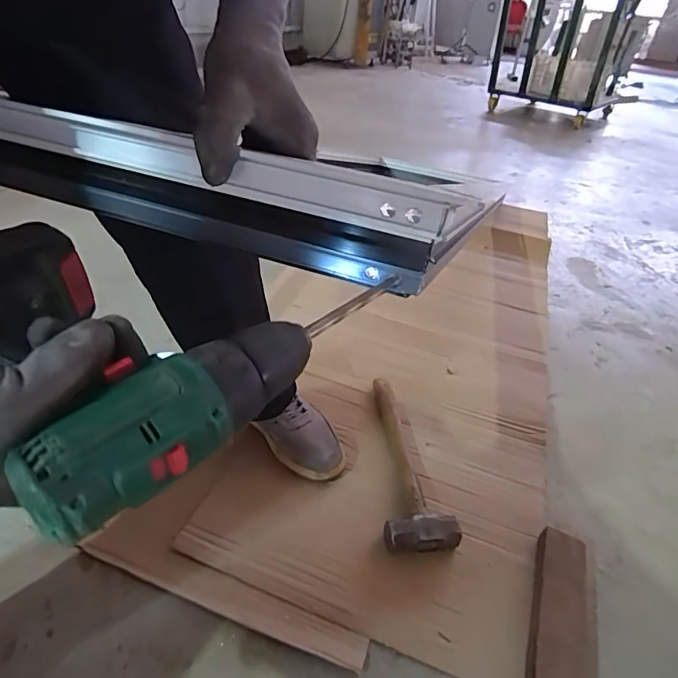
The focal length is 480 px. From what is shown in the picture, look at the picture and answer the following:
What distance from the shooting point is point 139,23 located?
1.295 ft

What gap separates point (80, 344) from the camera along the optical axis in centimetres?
22.5

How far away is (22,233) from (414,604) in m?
0.60

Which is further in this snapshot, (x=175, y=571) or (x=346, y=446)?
(x=346, y=446)

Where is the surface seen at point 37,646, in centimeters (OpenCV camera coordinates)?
(-34.9, 35.6, 55.3)

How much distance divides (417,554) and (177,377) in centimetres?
57.7

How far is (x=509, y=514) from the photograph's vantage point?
0.75 m

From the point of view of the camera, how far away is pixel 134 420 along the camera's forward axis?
0.20m

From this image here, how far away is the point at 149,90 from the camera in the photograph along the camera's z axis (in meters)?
0.40

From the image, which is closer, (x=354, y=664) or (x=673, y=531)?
(x=354, y=664)

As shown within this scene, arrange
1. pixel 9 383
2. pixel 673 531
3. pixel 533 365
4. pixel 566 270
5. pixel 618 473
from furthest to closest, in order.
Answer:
pixel 566 270, pixel 533 365, pixel 618 473, pixel 673 531, pixel 9 383

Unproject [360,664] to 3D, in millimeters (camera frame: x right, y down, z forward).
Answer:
(26, 384, 564)

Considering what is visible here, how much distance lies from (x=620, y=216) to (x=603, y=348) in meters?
1.17

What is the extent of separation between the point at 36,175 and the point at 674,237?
2117mm

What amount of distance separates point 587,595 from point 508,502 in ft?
0.54

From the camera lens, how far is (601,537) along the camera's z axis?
0.73 meters

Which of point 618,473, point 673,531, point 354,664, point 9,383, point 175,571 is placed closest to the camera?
point 9,383

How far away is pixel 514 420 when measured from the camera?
0.93 m

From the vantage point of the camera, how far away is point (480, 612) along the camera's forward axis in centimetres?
62.2

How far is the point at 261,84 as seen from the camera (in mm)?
332

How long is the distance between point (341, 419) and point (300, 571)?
0.974 ft

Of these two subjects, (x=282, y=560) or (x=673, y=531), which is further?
(x=673, y=531)

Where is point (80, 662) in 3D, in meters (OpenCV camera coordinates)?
(-0.294, 0.368, 0.543)
